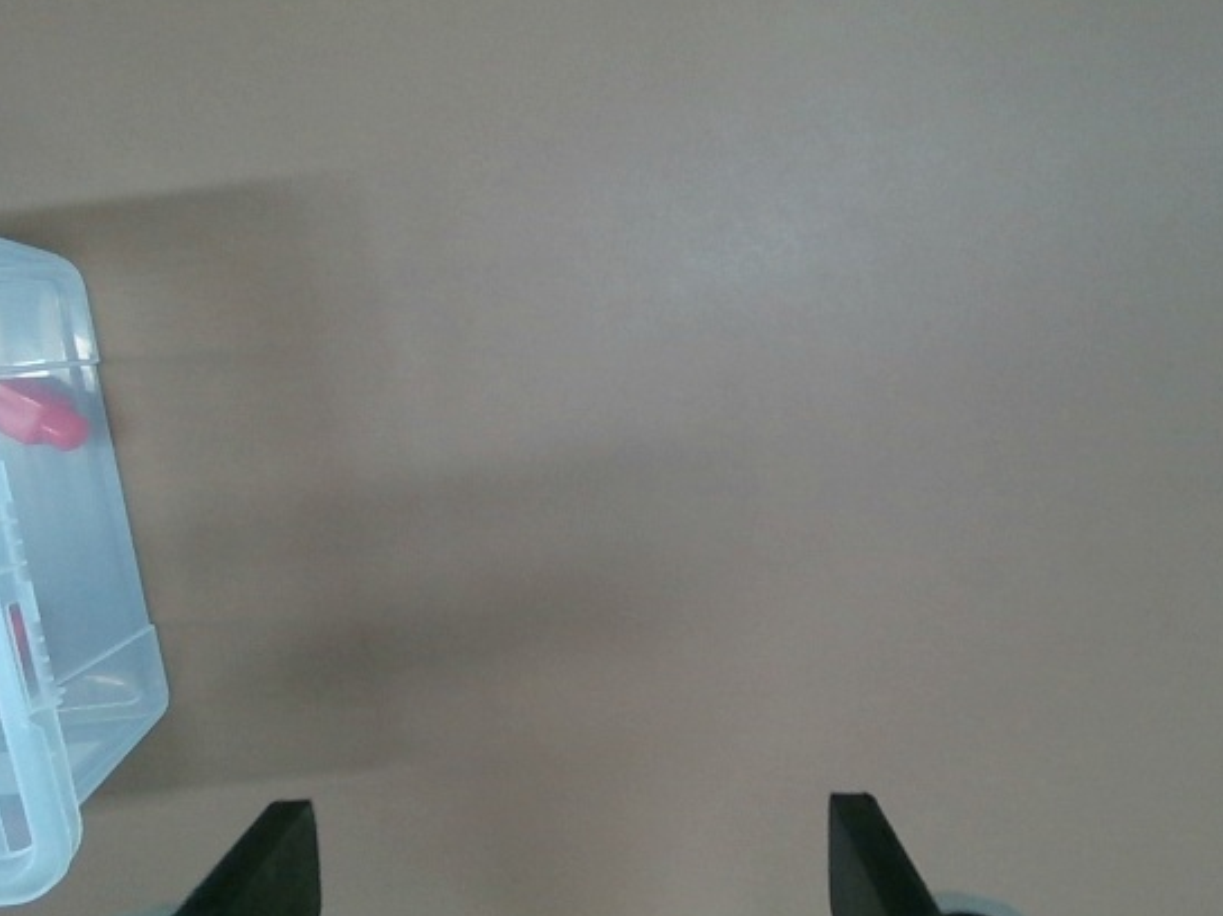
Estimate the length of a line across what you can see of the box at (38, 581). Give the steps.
Real span ≈ 39.4 cm
Edges: (38, 252), (38, 894)
Span in pixels = 894 - 252 = 642 px
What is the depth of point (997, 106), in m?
0.565
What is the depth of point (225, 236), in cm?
58.8
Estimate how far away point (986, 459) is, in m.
0.605
